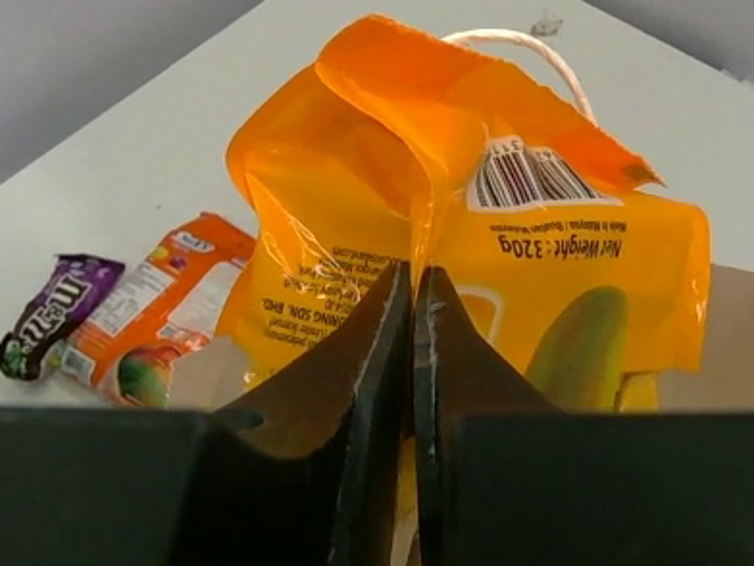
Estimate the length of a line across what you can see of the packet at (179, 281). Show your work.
Real size ≈ 16.3 cm
Opposite edges: (104, 394), (222, 218)
Size in pixels = √((222 - 104)² + (394 - 218)²) = 212 px
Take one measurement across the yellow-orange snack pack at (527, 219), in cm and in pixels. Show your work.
Real size ≈ 10.4 cm
Opposite edges: (236, 177), (708, 246)
Size in pixels = √((708 - 236)² + (246 - 177)²) = 477 px
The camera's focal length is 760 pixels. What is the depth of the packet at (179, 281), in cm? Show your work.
Depth = focal length × real size / size in pixels = 760 × 16.3 / 212 = 58.4 cm
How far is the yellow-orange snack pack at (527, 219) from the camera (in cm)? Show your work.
Depth = focal length × real size / size in pixels = 760 × 10.4 / 477 = 16.6 cm
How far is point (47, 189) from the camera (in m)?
0.687
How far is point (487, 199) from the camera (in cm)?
15.5
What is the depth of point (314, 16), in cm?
77.4
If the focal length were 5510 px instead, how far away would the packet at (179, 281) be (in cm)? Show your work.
Depth = focal length × real size / size in pixels = 5510 × 16.3 / 212 = 423.6 cm
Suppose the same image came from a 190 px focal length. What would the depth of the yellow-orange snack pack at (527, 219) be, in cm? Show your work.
Depth = focal length × real size / size in pixels = 190 × 10.4 / 477 = 4.1 cm
